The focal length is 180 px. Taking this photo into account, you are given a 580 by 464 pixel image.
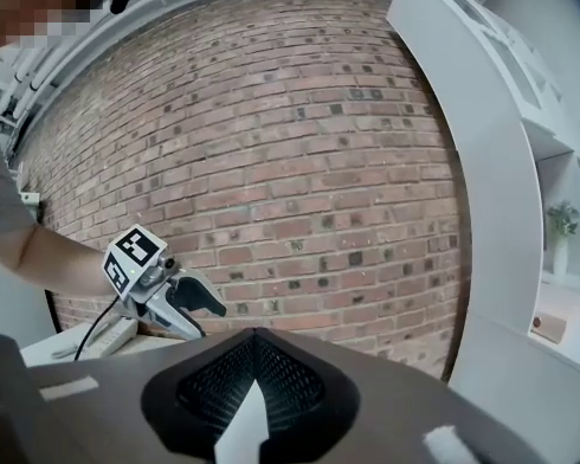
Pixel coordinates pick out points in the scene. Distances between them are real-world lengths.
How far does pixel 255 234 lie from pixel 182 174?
12.56 inches

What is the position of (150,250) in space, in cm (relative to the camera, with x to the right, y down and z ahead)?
(-20.4, 2.5, 21.5)

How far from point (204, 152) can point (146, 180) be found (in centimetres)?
25.0

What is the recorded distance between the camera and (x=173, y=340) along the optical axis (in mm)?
498

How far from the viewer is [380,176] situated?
0.519 meters

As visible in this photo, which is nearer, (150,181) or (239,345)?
(239,345)

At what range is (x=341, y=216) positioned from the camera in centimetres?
51.9

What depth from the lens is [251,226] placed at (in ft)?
1.694

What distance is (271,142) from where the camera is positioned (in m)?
0.515

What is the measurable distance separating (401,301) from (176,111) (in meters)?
1.014

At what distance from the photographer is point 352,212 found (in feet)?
1.702

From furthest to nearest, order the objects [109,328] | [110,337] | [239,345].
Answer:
[109,328] → [110,337] → [239,345]

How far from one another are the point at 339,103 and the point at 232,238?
0.549 meters

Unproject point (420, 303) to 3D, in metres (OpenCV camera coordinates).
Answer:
(0.447, 0.230, 0.523)

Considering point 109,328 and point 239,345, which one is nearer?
point 239,345

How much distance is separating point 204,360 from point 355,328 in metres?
0.584

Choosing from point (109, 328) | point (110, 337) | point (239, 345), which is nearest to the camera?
point (239, 345)

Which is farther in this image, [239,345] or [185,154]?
[185,154]

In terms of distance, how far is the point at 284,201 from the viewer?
51.6cm

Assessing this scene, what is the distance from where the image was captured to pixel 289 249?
0.518 meters

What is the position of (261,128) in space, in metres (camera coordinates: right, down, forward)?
(-0.082, -0.325, 0.514)

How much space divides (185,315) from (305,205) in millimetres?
412

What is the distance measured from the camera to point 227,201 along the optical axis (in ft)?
1.689
